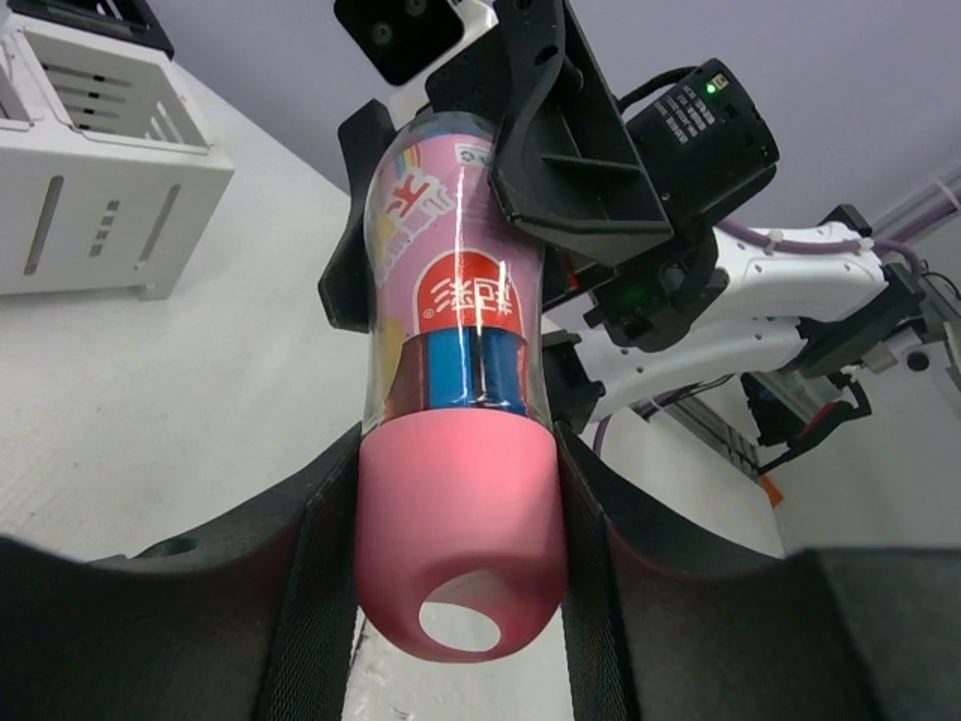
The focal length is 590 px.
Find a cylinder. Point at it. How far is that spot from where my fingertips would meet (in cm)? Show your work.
Where the fingertips would meet: pixel (457, 462), depth: about 14.8 cm
Cylinder: pixel (458, 494), depth: about 10.5 cm
Forward = object depth - fingertip depth = 10.5 - 14.8 = -4.3 cm
Right of the fingertips: about 0.3 cm
Down from the fingertips: about -0.1 cm
Distance = sqrt(forward^2 + right^2 + down^2) = sqrt((-4.3)^2 + 0.3^2 + (-0.1)^2) = 4.3 cm
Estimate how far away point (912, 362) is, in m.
0.480
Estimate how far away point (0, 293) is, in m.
0.338
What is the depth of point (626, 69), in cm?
64.4
